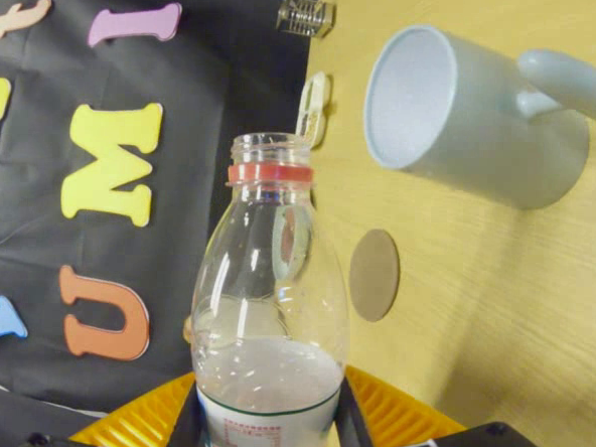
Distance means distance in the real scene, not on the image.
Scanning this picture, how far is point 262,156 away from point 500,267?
0.145 metres

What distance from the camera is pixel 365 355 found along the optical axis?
0.285 metres

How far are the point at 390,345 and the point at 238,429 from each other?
7.40 inches

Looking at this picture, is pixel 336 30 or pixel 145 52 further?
pixel 145 52

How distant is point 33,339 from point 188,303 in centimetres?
59.7

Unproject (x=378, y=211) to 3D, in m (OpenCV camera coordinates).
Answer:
(0.081, -0.014, 0.326)

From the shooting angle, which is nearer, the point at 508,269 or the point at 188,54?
the point at 508,269

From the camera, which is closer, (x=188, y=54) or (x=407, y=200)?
(x=407, y=200)

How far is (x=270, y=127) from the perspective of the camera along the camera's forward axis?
0.761 metres

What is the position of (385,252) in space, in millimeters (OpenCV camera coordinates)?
(80, 29, 293)

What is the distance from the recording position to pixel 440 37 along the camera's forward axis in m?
0.099

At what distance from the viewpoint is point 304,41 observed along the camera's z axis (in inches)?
29.34

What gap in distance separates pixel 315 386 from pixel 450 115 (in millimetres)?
117

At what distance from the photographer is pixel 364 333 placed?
301 mm

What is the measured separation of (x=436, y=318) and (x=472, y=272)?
0.047m

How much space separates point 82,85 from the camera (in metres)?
0.683

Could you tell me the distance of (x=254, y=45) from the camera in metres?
0.730

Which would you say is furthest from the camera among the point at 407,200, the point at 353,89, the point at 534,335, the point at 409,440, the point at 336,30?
the point at 336,30

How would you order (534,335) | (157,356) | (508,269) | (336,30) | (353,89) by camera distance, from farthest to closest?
(157,356), (336,30), (353,89), (508,269), (534,335)

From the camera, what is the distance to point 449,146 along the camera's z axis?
0.372ft

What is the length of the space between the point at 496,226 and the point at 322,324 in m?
0.130

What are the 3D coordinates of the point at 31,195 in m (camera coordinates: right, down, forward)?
(-0.743, -0.106, 0.705)

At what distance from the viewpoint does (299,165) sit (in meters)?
0.108
